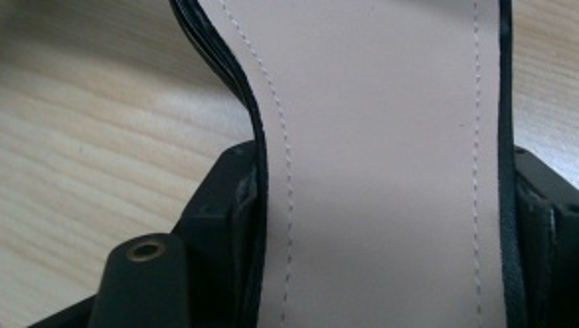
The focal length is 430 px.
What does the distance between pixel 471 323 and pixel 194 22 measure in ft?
0.24

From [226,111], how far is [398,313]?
0.13 meters

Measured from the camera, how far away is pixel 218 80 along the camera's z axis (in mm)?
186

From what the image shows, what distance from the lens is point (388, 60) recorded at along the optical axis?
0.259ft

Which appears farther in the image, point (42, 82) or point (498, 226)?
point (42, 82)

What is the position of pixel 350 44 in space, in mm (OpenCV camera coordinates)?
(12, -23, 80)

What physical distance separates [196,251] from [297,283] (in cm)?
1.7

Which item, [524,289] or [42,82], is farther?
[42,82]

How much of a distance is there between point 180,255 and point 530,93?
0.467 feet

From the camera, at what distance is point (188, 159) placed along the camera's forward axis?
182 millimetres

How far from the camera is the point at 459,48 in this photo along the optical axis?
77 millimetres

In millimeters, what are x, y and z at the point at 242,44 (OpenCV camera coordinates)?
(-9, -23, 82)

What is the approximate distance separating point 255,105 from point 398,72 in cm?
2.7

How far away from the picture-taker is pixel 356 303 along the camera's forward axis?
7.1cm

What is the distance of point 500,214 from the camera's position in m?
0.07

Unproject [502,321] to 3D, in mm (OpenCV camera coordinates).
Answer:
(35, 26, 68)

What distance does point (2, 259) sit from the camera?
19.4 cm

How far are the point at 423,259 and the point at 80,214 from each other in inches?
6.32

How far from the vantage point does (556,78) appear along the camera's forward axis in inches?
5.92

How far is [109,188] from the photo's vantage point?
0.618ft

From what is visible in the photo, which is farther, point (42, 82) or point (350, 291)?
point (42, 82)
